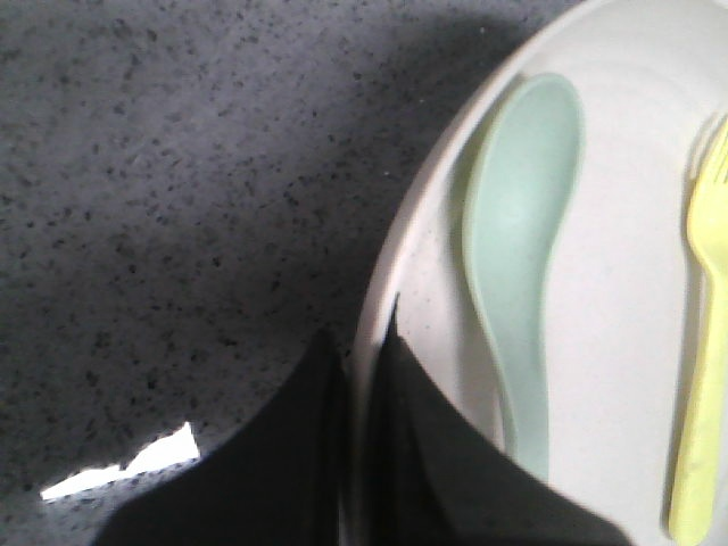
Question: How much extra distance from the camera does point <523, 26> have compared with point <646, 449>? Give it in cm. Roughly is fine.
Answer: Subtracting the depth of point <646, 449> from that of point <523, 26> gives 4 cm.

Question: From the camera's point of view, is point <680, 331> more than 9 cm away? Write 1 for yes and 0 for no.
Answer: 1

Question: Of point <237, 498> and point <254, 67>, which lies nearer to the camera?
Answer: Between point <237, 498> and point <254, 67>, the one more in the foreground is point <237, 498>.

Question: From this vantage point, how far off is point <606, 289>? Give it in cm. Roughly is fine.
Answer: The photo places point <606, 289> at a depth of 19 cm.

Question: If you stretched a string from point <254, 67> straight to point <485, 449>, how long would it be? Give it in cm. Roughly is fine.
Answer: Point <254, 67> and point <485, 449> are 15 cm apart.

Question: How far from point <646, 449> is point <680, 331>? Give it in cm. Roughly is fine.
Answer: Between point <680, 331> and point <646, 449>, the distance is 5 cm.

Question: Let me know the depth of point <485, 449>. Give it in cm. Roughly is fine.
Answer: The camera sees point <485, 449> at a depth of 8 cm.

